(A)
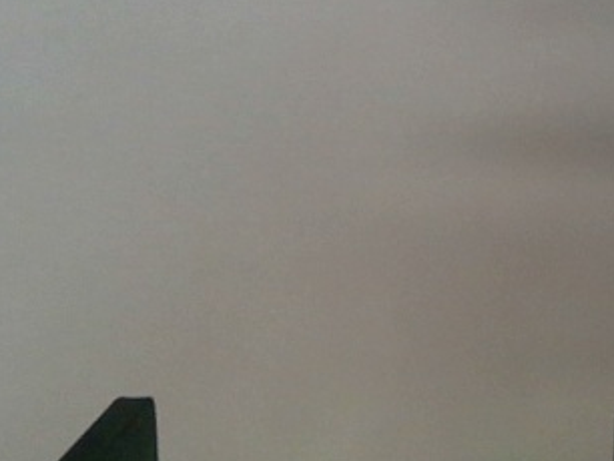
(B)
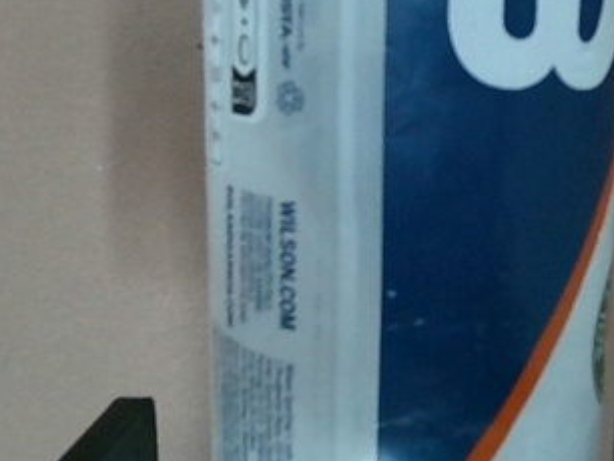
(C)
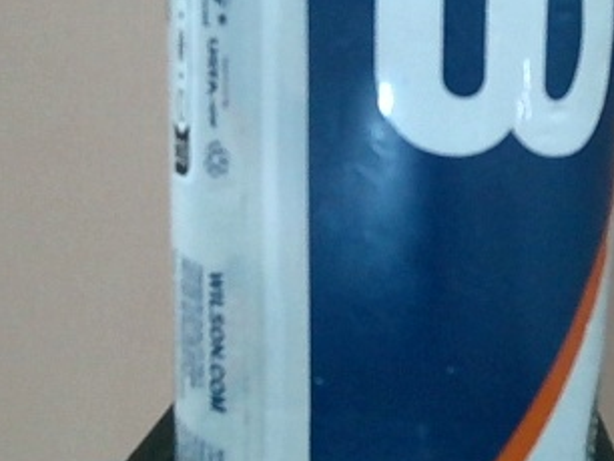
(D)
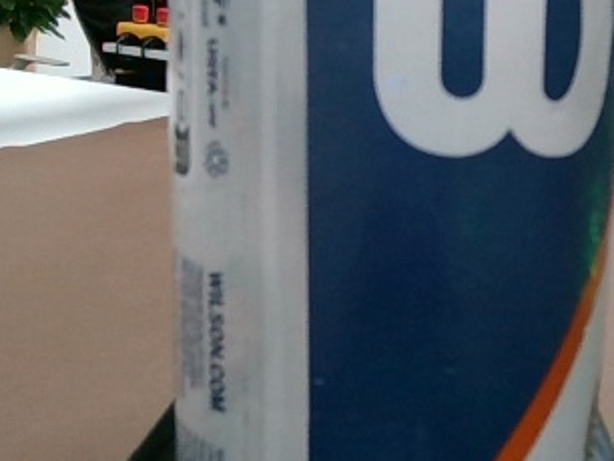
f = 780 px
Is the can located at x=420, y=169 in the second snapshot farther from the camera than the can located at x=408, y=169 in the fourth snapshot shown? yes
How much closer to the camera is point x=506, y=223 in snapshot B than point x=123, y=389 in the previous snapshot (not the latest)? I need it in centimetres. 20.5 cm
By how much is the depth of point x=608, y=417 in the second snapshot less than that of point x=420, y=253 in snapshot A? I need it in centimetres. 45.8 cm
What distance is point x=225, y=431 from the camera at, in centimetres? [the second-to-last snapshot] 10.3 cm
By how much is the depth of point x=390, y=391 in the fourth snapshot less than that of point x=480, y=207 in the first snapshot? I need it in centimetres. 53.9 cm
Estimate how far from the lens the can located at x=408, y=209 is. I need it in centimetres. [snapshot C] 8.8 cm
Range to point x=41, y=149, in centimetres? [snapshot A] 65.5 cm
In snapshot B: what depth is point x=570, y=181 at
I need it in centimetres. 10.9 cm
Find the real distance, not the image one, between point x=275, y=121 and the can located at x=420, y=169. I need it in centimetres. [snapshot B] 2.2 cm
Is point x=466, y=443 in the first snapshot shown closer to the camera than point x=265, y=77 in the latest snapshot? no
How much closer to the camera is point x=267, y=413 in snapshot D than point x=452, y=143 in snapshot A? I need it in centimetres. 51.6 cm
